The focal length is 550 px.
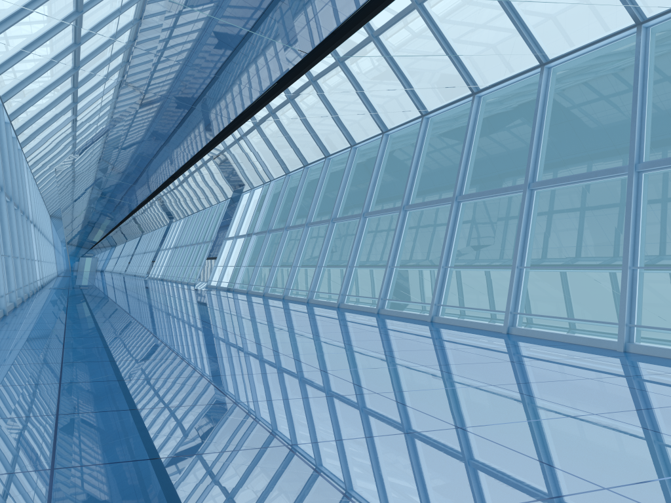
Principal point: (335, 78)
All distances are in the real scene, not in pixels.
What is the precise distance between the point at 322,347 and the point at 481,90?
6.84 meters

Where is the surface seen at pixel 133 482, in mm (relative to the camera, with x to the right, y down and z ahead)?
(-784, 1565, 2151)

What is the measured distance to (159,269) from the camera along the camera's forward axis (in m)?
39.1

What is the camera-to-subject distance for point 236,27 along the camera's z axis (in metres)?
7.18

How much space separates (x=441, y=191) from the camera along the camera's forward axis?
42442 mm

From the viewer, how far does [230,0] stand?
21.6 feet

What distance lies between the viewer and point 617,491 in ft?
7.17

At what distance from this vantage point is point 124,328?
7.56 m

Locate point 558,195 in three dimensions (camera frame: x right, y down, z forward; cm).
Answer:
(1958, 1025, 4869)

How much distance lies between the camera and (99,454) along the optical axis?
2464 millimetres

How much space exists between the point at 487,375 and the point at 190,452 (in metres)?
3.00

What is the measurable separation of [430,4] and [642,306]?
52.9m

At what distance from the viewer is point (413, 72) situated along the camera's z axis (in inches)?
361

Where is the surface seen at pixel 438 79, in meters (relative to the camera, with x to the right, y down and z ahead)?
(1.86, 0.02, 9.98)

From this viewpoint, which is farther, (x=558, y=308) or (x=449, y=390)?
(x=558, y=308)

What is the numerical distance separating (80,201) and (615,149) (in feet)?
151

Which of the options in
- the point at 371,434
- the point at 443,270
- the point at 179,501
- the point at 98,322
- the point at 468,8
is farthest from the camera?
the point at 443,270

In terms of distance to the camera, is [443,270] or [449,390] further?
[443,270]

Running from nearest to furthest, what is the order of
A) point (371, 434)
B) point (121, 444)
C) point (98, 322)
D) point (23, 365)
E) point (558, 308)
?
1. point (121, 444)
2. point (371, 434)
3. point (23, 365)
4. point (98, 322)
5. point (558, 308)

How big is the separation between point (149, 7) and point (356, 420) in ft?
18.2

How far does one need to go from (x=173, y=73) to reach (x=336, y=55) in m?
3.16

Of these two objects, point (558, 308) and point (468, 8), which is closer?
point (468, 8)

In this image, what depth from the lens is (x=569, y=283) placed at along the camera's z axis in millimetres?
46160
